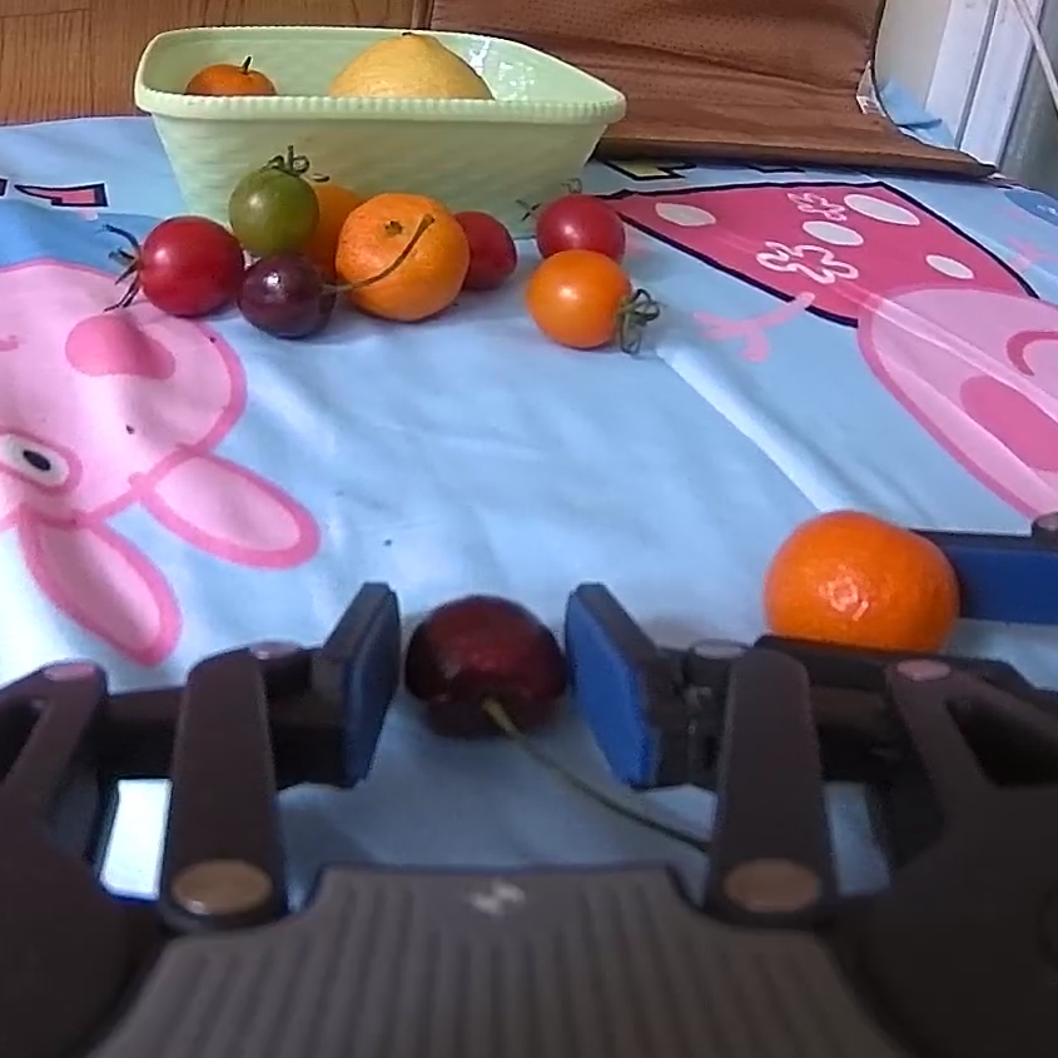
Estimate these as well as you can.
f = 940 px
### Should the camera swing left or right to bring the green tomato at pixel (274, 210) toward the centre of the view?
Left.

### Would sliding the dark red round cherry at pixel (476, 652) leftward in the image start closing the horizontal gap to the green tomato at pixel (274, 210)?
Yes.

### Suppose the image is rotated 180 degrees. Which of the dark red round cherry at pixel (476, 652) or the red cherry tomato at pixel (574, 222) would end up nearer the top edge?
The dark red round cherry.

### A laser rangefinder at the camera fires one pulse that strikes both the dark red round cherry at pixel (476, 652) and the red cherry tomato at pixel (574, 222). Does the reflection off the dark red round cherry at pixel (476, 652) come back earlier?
Yes.

